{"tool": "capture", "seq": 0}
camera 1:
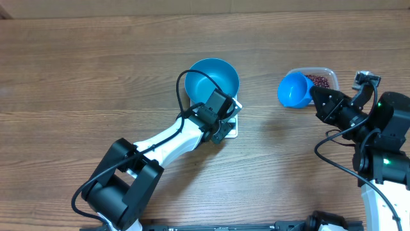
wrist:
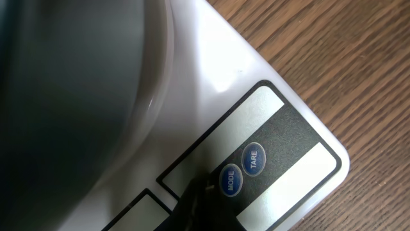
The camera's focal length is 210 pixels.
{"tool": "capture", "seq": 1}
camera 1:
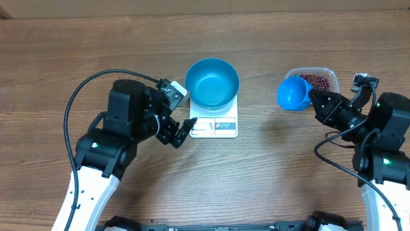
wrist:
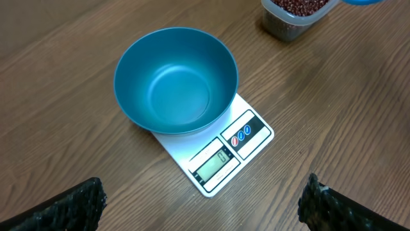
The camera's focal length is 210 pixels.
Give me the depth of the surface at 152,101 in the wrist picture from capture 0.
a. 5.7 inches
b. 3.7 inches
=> b
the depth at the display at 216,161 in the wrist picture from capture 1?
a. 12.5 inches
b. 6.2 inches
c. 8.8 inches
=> a
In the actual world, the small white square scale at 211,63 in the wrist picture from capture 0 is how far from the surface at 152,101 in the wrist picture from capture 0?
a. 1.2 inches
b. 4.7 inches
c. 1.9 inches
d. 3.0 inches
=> a
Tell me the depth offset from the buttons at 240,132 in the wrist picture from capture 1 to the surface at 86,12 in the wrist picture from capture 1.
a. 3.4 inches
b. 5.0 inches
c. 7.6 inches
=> b
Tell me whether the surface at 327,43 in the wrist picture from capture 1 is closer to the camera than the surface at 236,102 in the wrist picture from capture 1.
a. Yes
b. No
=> b
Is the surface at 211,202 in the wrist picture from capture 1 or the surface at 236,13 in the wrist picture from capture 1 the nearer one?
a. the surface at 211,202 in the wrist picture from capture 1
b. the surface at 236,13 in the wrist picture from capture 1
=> a
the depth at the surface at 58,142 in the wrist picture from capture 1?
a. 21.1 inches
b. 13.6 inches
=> b
